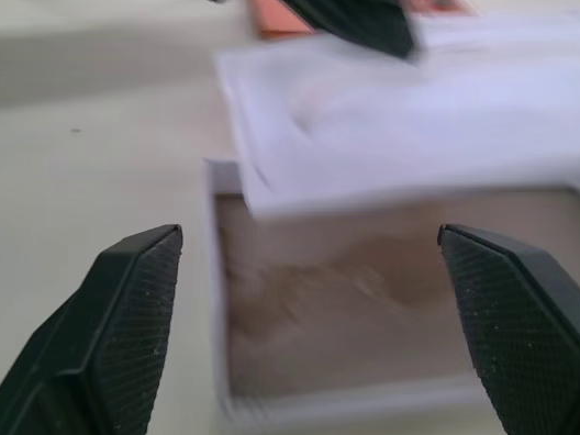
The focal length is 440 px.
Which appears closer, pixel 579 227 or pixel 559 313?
pixel 559 313

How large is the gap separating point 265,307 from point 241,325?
1.0 centimetres

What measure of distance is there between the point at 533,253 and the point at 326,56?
0.109 metres

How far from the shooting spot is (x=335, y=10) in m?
0.148

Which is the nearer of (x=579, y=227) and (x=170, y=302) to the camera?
(x=170, y=302)

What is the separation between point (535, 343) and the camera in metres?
0.067

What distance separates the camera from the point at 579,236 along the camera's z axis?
182mm

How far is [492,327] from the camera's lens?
0.079 meters

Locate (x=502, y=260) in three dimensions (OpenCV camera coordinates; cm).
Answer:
(3.8, 0.8, 7.8)

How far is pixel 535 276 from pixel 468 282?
0.064 feet

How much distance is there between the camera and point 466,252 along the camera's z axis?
9.3cm

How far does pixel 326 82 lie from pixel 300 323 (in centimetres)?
8.4

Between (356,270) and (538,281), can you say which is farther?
(356,270)

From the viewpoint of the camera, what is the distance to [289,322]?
0.140 m

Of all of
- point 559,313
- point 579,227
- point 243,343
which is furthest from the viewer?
point 579,227

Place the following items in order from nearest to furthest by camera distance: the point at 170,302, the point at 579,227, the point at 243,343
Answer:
1. the point at 170,302
2. the point at 243,343
3. the point at 579,227

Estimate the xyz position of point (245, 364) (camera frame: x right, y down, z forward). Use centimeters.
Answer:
(-1.3, 4.3, 12.8)

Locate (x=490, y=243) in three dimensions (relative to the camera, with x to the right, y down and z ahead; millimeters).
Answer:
(38, 5, 84)

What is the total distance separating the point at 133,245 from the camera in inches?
3.16

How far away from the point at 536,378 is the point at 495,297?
0.016m

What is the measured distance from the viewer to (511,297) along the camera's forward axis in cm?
7.4

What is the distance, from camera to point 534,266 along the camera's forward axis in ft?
0.242
